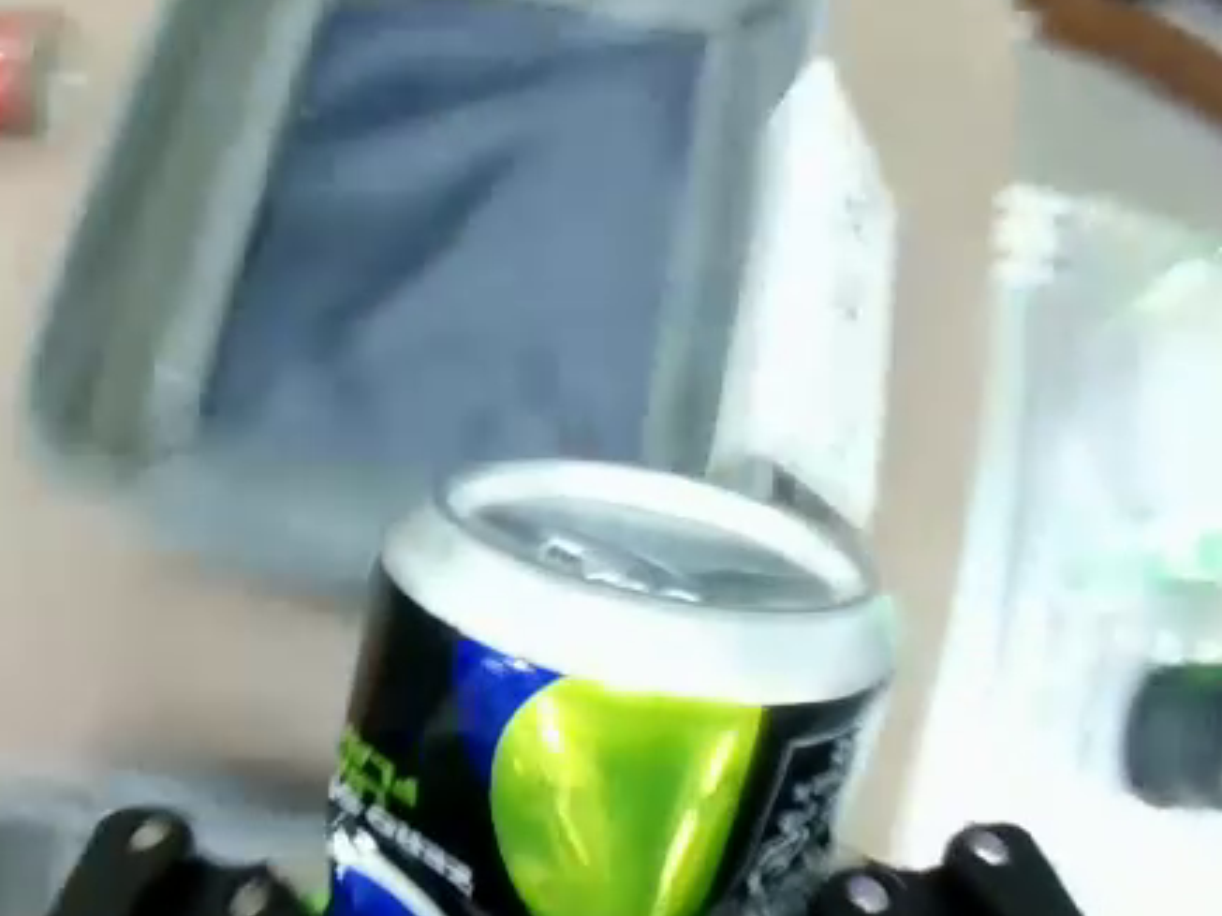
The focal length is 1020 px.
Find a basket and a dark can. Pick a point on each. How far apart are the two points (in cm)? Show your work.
Basket: at (153, 310), depth ≈ 35.2 cm
Dark can: at (599, 762), depth ≈ 8.7 cm
Gap in the image plane ≈ 17.1 cm
Depth gap = 35.2 − 8.7 = 26.5 cm
Total distance = √(gap in the image plane² + depth gap²) = √(17.1² + 26.5²) = 31.5 cm
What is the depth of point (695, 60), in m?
0.398
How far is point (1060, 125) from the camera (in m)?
1.257
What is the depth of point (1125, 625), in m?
0.479
